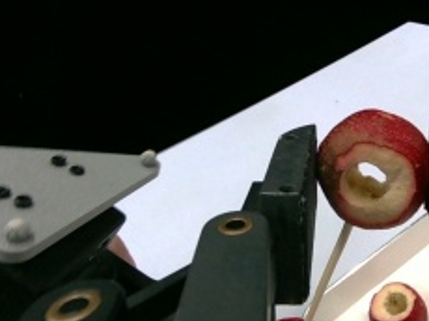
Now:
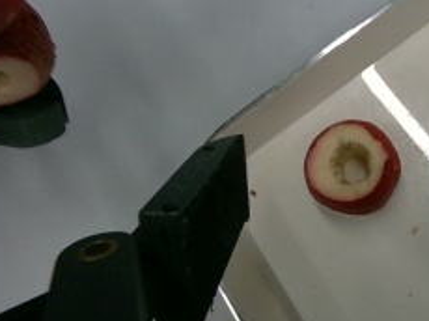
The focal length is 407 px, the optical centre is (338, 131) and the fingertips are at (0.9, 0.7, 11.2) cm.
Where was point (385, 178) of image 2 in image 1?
[415, 309]
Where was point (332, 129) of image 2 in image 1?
[383, 286]
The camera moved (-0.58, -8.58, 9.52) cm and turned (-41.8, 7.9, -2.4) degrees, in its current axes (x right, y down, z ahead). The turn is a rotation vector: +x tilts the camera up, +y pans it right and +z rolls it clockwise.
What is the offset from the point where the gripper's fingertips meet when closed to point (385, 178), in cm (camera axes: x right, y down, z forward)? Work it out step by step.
Same point in image 1: (415, 309)
Lens distortion: small
With the camera's turn undone = (415, 309) rotated by (41.8, -7.9, 2.4) degrees = (353, -2)
Parallax in y = -2 - 178 = -180 px
Pixels from centre = -2 - 131 = -133 px
Depth = (focal length × move down - pixels from centre × move ahead) / parallax = (407 × (-8.58) - (-133) × 9.52) / (-180) = (-3492.06 - (-1266.16)) / (-180) = -2225.9 / (-180) = 12.4 cm
Right of the camera = (x - centre x) × depth / focal length = (385 - 338) × 12.4 / 407 = 1.4 cm
Down from the camera = (y - centre y) × depth / focal length = (178 - 131) × 12.4 / 407 = 1.4 cm
Offset = (right, down, depth) - fingertips = (1.4, 1.4, 12.4) - (0.9, 0.7, 11.2) = (0.5, 0.7, 1.2) cm
If I closed now, would that point be between the fingertips? maybe
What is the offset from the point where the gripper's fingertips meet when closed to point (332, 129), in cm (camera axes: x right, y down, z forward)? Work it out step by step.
Same point in image 1: (383, 286)
Lens distortion: small
With the camera's turn undone = (383, 286) rotated by (41.8, -7.9, 2.4) degrees = (324, -25)
Parallax in y = -25 - 129 = -154 px
Pixels from centre = -25 - 131 = -156 px
Depth = (focal length × move down - pixels from centre × move ahead) / parallax = (407 × (-8.58) - (-156) × 9.52) / (-154) = (-3492.06 - (-1485.12)) / (-154) = -2006.94 / (-154) = 13.0 cm
Right of the camera = (x - centre x) × depth / focal length = (332 - 338) × 13.0 / 407 = -0.2 cm
Down from the camera = (y - centre y) × depth / focal length = (129 - 131) × 13.0 / 407 = -0.1 cm
Offset = (right, down, depth) - fingertips = (-0.2, -0.1, 13.0) - (0.9, 0.7, 11.2) = (-1.1, -0.8, 1.8) cm
If I closed now, would that point be between the fingertips? no
